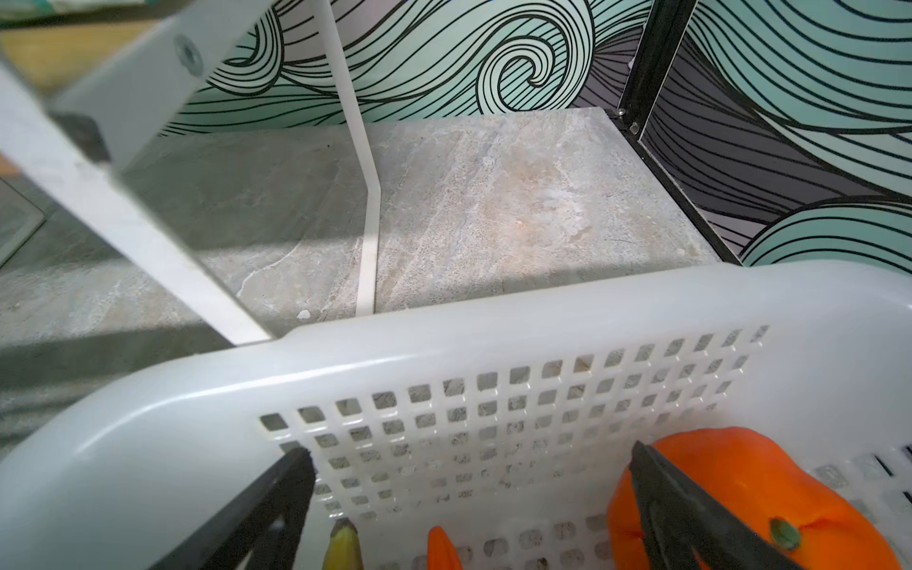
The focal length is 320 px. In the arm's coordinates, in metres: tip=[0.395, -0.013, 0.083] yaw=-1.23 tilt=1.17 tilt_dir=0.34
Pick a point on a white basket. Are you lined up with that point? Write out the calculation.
White basket: at (444, 355)
Going straight down, the gripper lands at: (462, 494)
Gap right in the image ≈ -0.007 m
Gap up in the image ≈ 0.020 m
Image right, in the arm's axes = (cos(yaw), sin(yaw)) = (cos(-1.23), sin(-1.23)) = (0.334, -0.942)
Image up, in the arm's axes = (-sin(yaw), cos(yaw)) = (0.942, 0.334)
Move = gap right * image right + gap up * image up = -0.007 * (0.334, -0.942) + 0.020 * (0.942, 0.334) = (0.017, 0.013) m
New position = tip + move = (0.395, -0.013) + (0.017, 0.013) = (0.412, 0.000) m
Distance to move = sqrt(0.017^2 + 0.013^2) = 0.021 m
Lined up (within 0.02 m)? 0.021 >= 0.02, so no
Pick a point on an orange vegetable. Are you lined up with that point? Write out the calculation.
Orange vegetable: at (740, 474)
Going straight down, the gripper lands at: (462, 494)
Gap right in the image ≈ 0.083 m
Gap up in the image ≈ -0.002 m
Image right, in the arm's axes = (cos(yaw), sin(yaw)) = (cos(-1.23), sin(-1.23)) = (0.334, -0.942)
Image up, in the arm's axes = (-sin(yaw), cos(yaw)) = (0.942, 0.334)
Move = gap right * image right + gap up * image up = 0.083 * (0.334, -0.942) + (-0.002) * (0.942, 0.334) = (0.026, -0.079) m
New position = tip + move = (0.395, -0.013) + (0.026, -0.079) = (0.421, -0.092) m
Distance to move = sqrt(0.026^2 + (-0.079)^2) = 0.083 m
Lined up (within 0.02 m)? 0.083 >= 0.02, so no
